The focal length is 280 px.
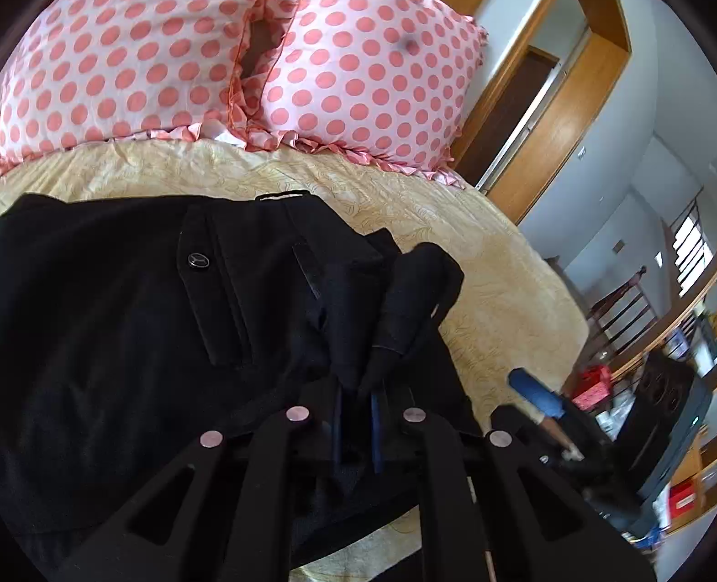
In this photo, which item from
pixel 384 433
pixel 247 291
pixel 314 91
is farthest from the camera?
pixel 314 91

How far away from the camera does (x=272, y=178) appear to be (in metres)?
0.279

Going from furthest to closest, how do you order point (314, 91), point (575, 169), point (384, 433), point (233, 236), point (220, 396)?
1. point (575, 169)
2. point (314, 91)
3. point (233, 236)
4. point (220, 396)
5. point (384, 433)

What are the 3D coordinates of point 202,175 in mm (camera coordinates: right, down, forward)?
(-159, -118, 237)

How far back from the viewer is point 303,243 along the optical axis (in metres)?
0.187

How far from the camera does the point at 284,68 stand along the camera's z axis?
303mm

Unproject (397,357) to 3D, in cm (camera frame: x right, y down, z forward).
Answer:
(1.4, 2.4, 9.7)

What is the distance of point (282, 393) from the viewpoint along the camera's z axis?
0.130 meters

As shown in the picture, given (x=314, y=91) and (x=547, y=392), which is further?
(x=314, y=91)

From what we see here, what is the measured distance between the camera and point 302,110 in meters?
0.332

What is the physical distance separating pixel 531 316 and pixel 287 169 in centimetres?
35.8

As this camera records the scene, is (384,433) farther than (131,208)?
No

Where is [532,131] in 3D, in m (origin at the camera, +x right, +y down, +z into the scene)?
(1.034, -0.951, 1.234)

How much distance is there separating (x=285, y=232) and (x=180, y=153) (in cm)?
19.7

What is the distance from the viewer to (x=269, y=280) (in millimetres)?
158

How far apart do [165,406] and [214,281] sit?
0.076 meters

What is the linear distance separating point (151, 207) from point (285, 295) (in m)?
0.131

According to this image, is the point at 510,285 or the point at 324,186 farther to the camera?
the point at 510,285

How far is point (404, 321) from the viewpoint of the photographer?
0.103 meters

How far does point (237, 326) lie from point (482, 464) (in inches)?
5.05

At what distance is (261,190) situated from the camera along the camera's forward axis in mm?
257

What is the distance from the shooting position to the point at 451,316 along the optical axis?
0.811 feet

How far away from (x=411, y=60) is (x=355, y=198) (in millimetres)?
261
